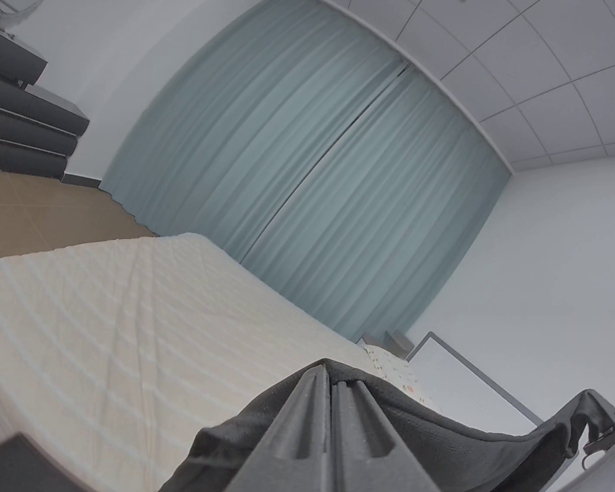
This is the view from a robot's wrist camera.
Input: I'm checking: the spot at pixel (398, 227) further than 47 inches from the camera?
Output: yes
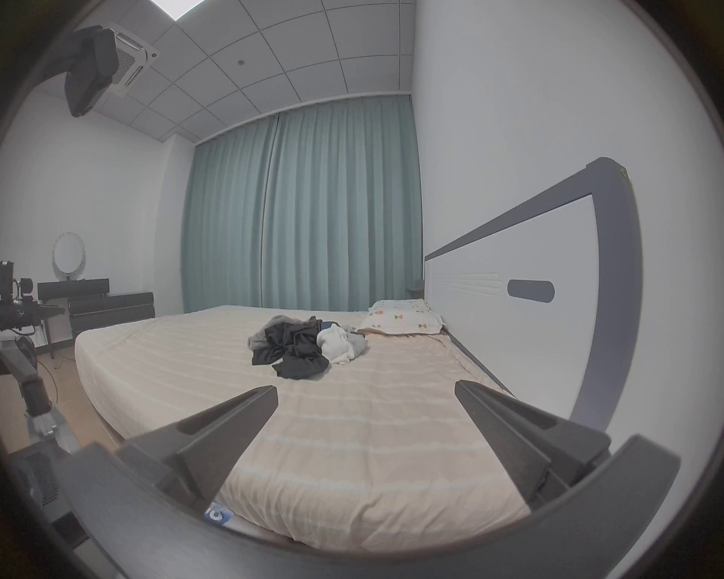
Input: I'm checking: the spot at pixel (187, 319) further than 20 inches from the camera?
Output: yes
